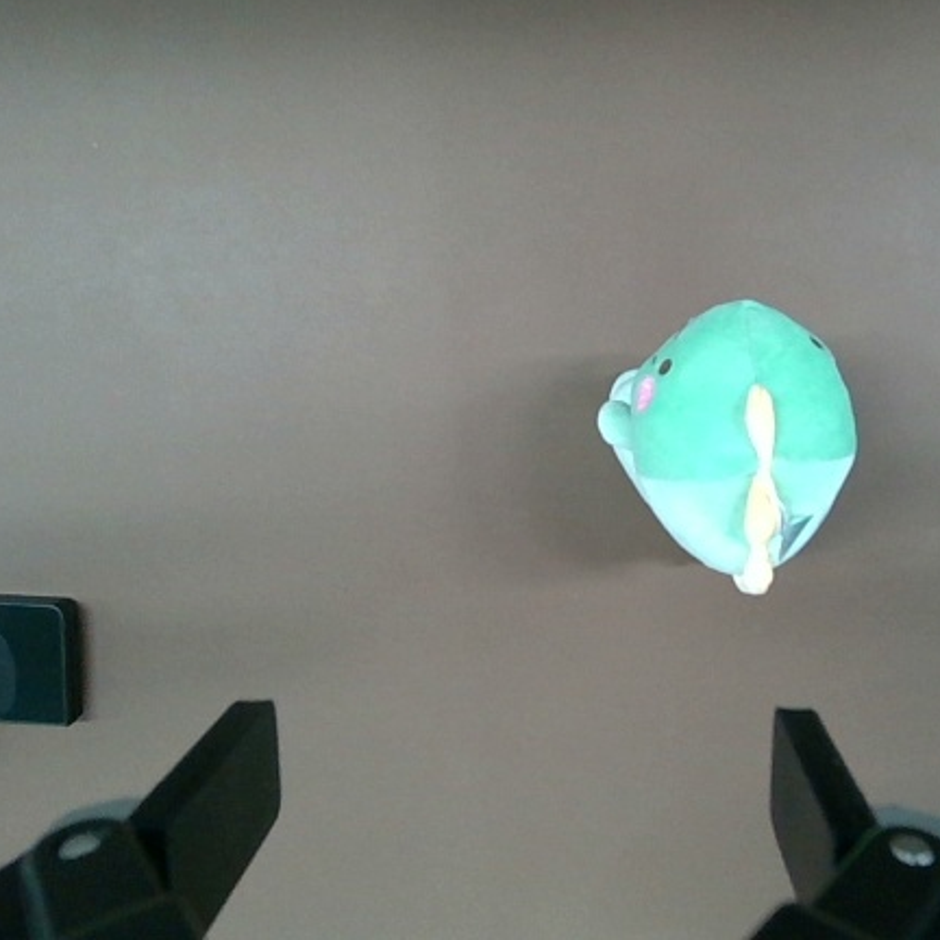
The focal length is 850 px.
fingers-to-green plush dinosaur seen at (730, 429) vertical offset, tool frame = up: 3 centimetres
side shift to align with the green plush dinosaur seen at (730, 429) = right: 7 centimetres
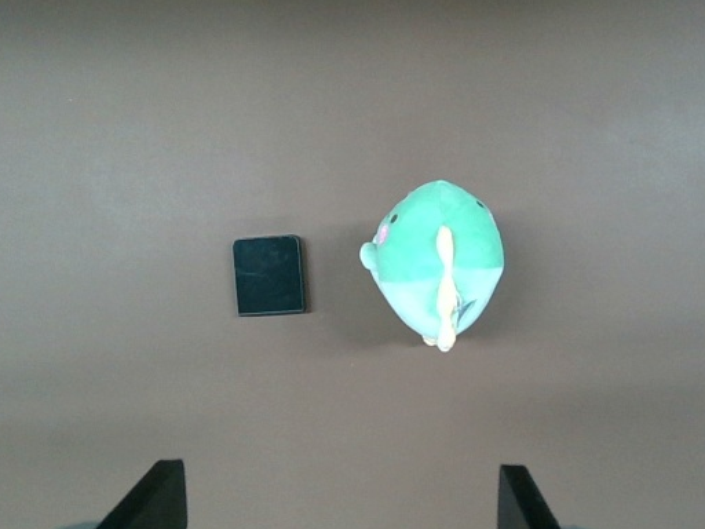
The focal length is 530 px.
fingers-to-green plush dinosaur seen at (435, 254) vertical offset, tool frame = up: 5 centimetres
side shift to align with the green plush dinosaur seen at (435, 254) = right: 5 centimetres
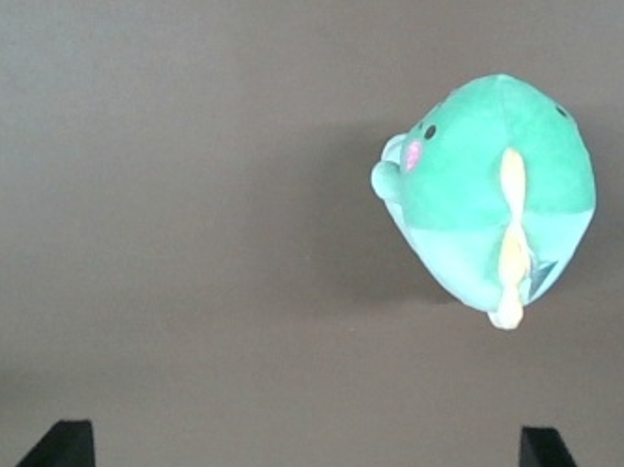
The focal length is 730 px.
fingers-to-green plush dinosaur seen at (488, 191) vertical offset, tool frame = up: 3 centimetres
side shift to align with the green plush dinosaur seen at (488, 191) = right: 8 centimetres
